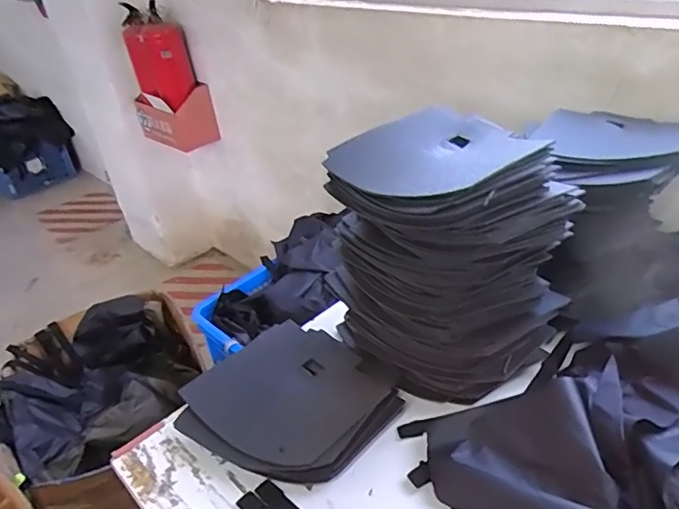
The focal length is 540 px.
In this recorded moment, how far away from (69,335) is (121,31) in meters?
1.046

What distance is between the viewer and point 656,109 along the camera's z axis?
2.677ft

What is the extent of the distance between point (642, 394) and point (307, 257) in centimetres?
74.9

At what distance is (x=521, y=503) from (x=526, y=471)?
0.039 metres

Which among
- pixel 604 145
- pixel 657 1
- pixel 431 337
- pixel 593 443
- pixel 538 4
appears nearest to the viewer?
pixel 593 443

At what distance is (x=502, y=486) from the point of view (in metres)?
0.544

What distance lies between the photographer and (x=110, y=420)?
3.763 feet

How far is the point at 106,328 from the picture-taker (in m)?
1.349

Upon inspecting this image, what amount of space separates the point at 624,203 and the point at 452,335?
1.076 feet

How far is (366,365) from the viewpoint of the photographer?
0.699 m

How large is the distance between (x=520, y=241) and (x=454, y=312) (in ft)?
0.365

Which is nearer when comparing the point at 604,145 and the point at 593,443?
the point at 593,443

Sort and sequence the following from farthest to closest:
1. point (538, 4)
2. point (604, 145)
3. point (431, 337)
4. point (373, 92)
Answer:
point (373, 92), point (538, 4), point (604, 145), point (431, 337)

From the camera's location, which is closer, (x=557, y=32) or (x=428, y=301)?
(x=428, y=301)

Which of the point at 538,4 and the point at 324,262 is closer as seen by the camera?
the point at 538,4

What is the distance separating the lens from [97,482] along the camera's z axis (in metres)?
0.937

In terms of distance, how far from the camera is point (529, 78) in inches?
38.78

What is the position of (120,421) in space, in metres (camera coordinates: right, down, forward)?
(-0.457, 0.349, 1.153)

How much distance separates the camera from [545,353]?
682 mm

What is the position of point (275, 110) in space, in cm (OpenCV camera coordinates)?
(-19.6, -44.7, 167.6)

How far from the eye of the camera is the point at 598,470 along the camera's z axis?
1.719 ft

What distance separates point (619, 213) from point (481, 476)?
0.415m

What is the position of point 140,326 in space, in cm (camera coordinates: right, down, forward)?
(-46.9, 17.1, 130.4)
